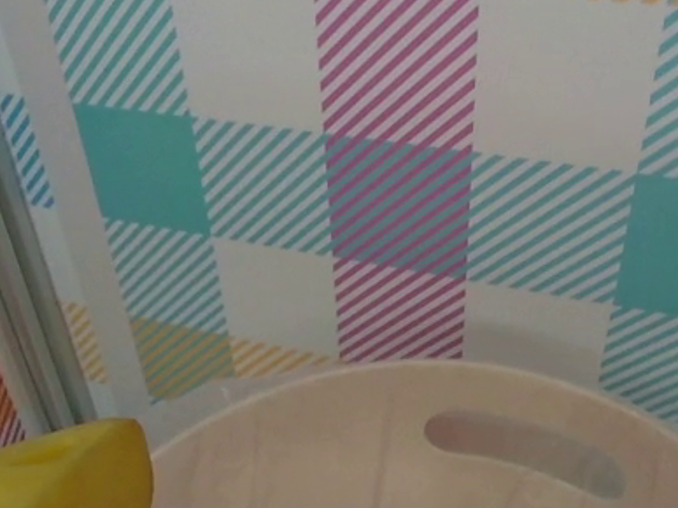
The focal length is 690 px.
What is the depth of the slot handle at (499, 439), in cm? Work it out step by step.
Physical span ≈ 8.7 cm
Endpoints: (429, 418), (625, 478)
Span in pixels = √((625 - 429)² + (478 - 418)²) = 205 px
Depth = focal length · physical span / span in pixels = 690 · 8.7 / 205 = 29.3 cm
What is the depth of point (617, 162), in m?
0.358
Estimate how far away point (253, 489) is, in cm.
28.8
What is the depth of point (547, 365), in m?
0.436
